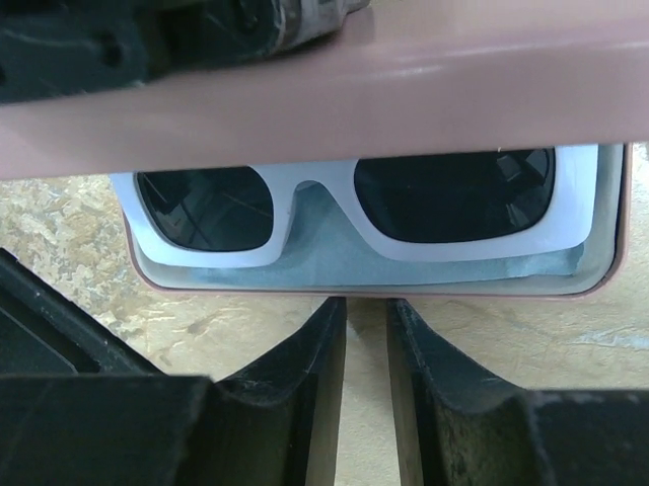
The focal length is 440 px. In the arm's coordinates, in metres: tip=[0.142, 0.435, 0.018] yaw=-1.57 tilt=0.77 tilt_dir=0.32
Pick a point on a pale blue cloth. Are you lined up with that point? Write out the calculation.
Pale blue cloth: pixel (355, 264)
Spot straight below the gripper: (368, 321)
Error right in the image: about -0.003 m
Error up in the image: about 0.021 m
Image right, in the arm's axes = (cos(yaw), sin(yaw)) = (cos(-1.57), sin(-1.57)) = (0.001, -1.000)
Image up, in the arm's axes = (-sin(yaw), cos(yaw)) = (1.000, 0.001)
Move = error right * image right + error up * image up = -0.003 * (0.001, -1.000) + 0.021 * (1.000, 0.001) = (0.021, 0.003) m
New position = tip + move = (0.142, 0.435) + (0.021, 0.003) = (0.163, 0.438) m
Length of the move = sqrt(0.021^2 + 0.003^2) = 0.021 m
Lined up (within 0.02 m)? 0.021 >= 0.02, so no
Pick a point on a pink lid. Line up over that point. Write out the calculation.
Pink lid: pixel (417, 91)
Spot straight below the gripper: (368, 321)
Error right in the image: about 0.033 m
Error up in the image: about 0.055 m
Image right, in the arm's axes = (cos(yaw), sin(yaw)) = (cos(-1.57), sin(-1.57)) = (0.001, -1.000)
Image up, in the arm's axes = (-sin(yaw), cos(yaw)) = (1.000, 0.001)
Move = error right * image right + error up * image up = 0.033 * (0.001, -1.000) + 0.055 * (1.000, 0.001) = (0.055, -0.033) m
New position = tip + move = (0.142, 0.435) + (0.055, -0.033) = (0.197, 0.402) m
Length of the move = sqrt(0.055^2 + (-0.033)^2) = 0.064 m
Lined up before the move (within 0.02 m)? 0.064 >= 0.02, so no
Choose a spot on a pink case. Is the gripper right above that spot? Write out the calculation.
Pink case: pixel (498, 293)
Spot straight below the gripper: (368, 321)
Error right in the image: about 0.044 m
Error up in the image: about 0.013 m
Image right, in the arm's axes = (cos(yaw), sin(yaw)) = (cos(-1.57), sin(-1.57)) = (0.001, -1.000)
Image up, in the arm's axes = (-sin(yaw), cos(yaw)) = (1.000, 0.001)
Move = error right * image right + error up * image up = 0.044 * (0.001, -1.000) + 0.013 * (1.000, 0.001) = (0.013, -0.044) m
New position = tip + move = (0.142, 0.435) + (0.013, -0.044) = (0.155, 0.391) m
Length of the move = sqrt(0.013^2 + (-0.044)^2) = 0.046 m
Lined up (within 0.02 m)? 0.046 >= 0.02, so no
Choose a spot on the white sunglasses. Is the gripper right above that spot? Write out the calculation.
White sunglasses: pixel (326, 172)
Spot straight below the gripper: (368, 321)
Error right in the image: about -0.002 m
Error up in the image: about 0.049 m
Image right, in the arm's axes = (cos(yaw), sin(yaw)) = (cos(-1.57), sin(-1.57)) = (0.001, -1.000)
Image up, in the arm's axes = (-sin(yaw), cos(yaw)) = (1.000, 0.001)
Move = error right * image right + error up * image up = -0.002 * (0.001, -1.000) + 0.049 * (1.000, 0.001) = (0.049, 0.002) m
New position = tip + move = (0.142, 0.435) + (0.049, 0.002) = (0.191, 0.437) m
Length of the move = sqrt(0.049^2 + 0.002^2) = 0.049 m
Lined up (within 0.02 m)? 0.049 >= 0.02, so no
